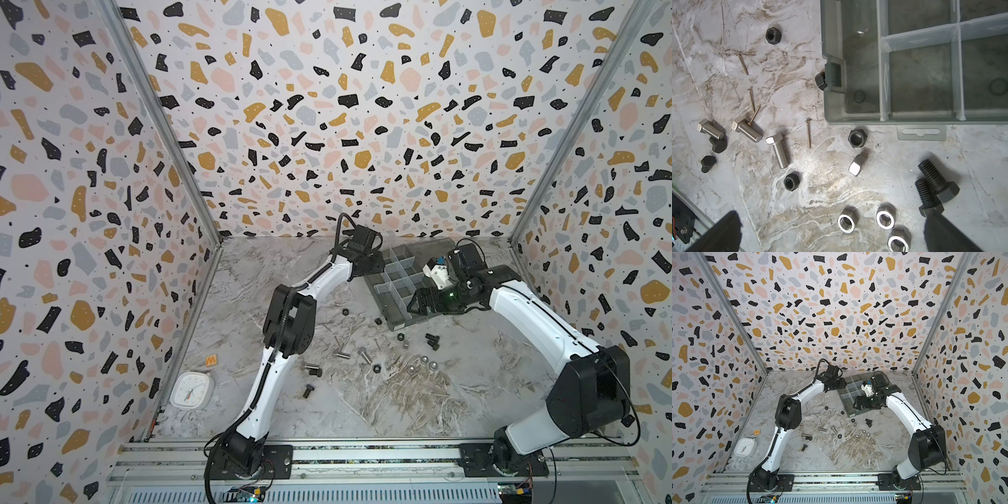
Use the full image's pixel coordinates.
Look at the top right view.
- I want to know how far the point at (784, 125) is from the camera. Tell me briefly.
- Maybe 30.1 cm.
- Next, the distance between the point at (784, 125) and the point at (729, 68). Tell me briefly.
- Estimated: 15.2 cm.
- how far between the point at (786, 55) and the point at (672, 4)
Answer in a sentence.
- They're about 33.1 cm apart.
